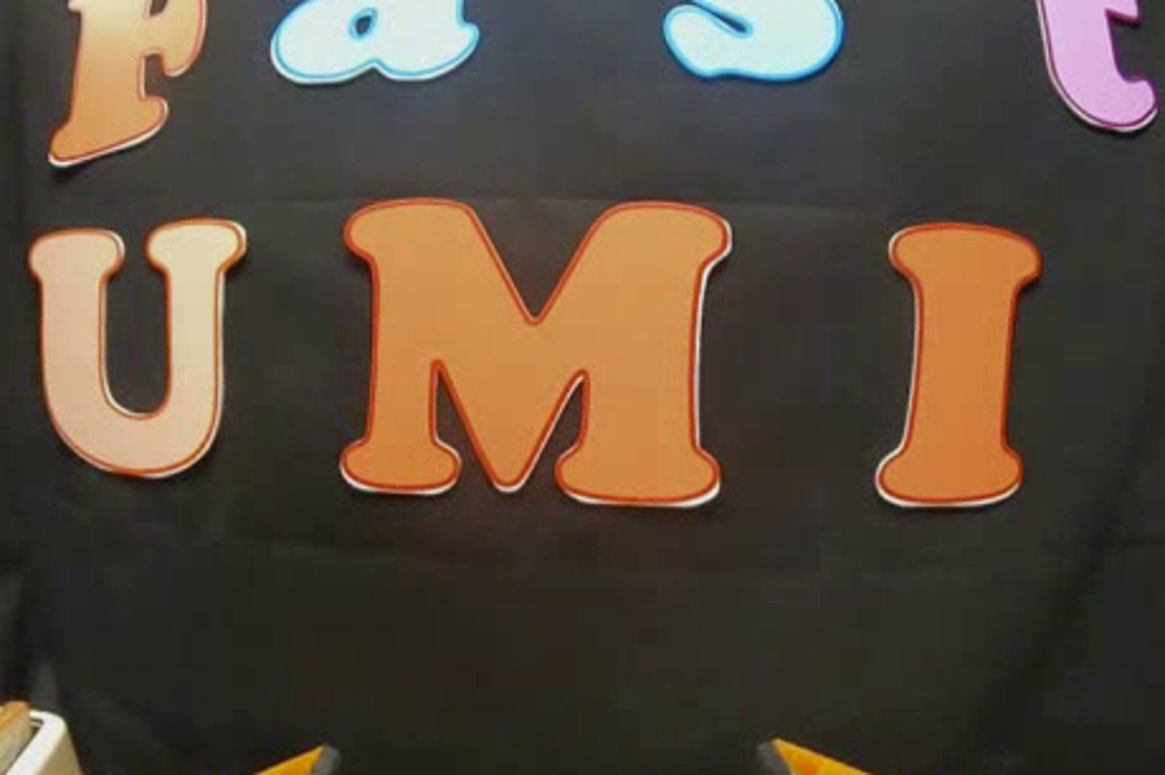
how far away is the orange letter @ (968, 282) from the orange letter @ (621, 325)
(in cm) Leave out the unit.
34.6

